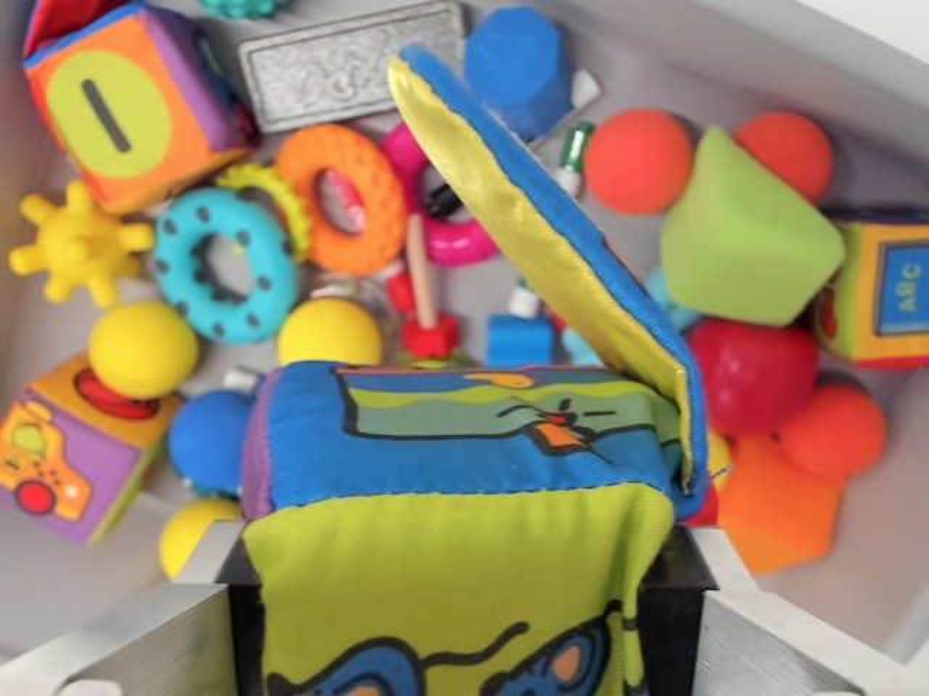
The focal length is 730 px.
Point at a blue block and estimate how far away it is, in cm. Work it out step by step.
Position in the image: (517, 341)
Opposite edges: (488, 340), (554, 343)
Span in the image = √((554 - 488)² + (343 - 340)²) = 66 px
Real span ≈ 4.2 cm
Depth = focal length · real span / span in the image = 730 · 4.2 / 66 = 46.5 cm
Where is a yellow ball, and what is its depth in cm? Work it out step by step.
Position in the image: (142, 348)
Opposite edges: (110, 310), (173, 388)
Span in the image = √((173 - 110)² + (388 - 310)²) = 100 px
Real span ≈ 6.0 cm
Depth = focal length · real span / span in the image = 730 · 6.0 / 100 = 43.8 cm
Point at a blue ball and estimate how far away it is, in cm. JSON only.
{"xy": [211, 424], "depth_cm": 45.0}
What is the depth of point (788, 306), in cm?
41.3
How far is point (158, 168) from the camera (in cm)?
39.4
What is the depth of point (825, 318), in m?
0.439
